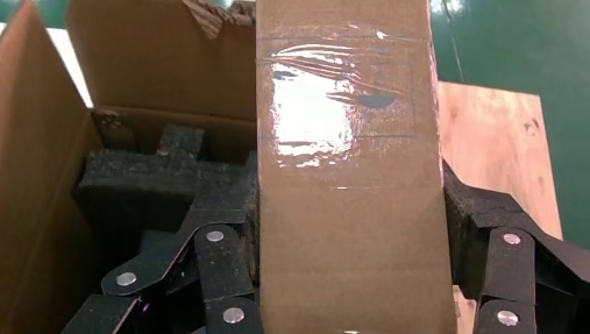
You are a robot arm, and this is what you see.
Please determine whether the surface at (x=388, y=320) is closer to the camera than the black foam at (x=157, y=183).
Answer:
Yep.
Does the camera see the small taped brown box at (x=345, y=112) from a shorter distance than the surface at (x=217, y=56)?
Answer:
Yep.
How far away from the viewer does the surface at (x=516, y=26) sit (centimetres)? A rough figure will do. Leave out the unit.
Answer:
164
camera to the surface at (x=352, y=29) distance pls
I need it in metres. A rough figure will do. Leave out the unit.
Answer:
0.15
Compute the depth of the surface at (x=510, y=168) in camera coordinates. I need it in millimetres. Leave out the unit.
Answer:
1237
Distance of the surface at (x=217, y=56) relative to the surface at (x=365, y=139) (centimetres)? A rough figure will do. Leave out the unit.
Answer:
33
